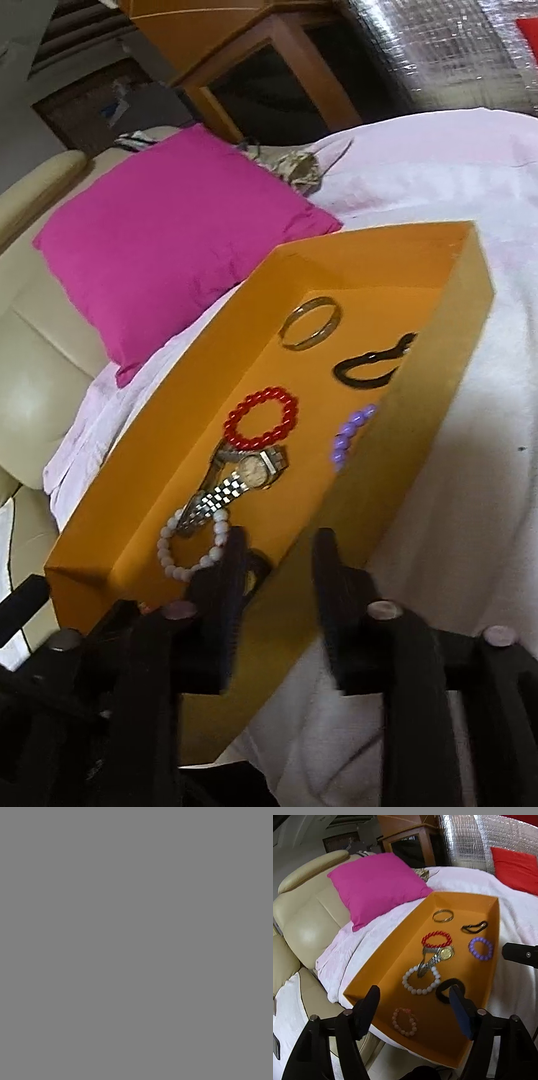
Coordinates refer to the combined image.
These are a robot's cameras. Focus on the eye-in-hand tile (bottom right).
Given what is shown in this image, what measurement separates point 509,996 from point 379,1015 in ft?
0.745

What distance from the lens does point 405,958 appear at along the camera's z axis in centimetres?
26.9

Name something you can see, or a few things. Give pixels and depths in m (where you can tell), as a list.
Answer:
- orange box (496, 929)
- gold wristwatch (446, 953): 0.225 m
- cream leather sofa (302, 929)
- pink bead bracelet (404, 1022)
- red cushion (517, 870)
- magenta cushion (377, 884): 0.443 m

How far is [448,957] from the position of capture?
0.222 m

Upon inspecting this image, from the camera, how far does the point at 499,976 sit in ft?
0.556

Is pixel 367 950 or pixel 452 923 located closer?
pixel 452 923

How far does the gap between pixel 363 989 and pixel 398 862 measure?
576 mm

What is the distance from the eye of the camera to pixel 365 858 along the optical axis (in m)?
0.468

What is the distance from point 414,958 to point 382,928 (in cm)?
18.5

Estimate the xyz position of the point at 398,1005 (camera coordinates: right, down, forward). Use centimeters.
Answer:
(-1.3, 9.7, 19.4)

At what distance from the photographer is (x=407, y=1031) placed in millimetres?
158

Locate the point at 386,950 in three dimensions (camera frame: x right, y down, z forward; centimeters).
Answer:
(-3.8, 0.7, 24.7)

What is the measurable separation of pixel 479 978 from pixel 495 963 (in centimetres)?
4.6

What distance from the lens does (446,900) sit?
34.3cm

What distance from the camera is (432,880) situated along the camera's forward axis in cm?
59.4

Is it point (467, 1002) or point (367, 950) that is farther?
point (367, 950)

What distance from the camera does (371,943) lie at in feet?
1.162

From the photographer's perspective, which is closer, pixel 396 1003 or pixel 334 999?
pixel 396 1003
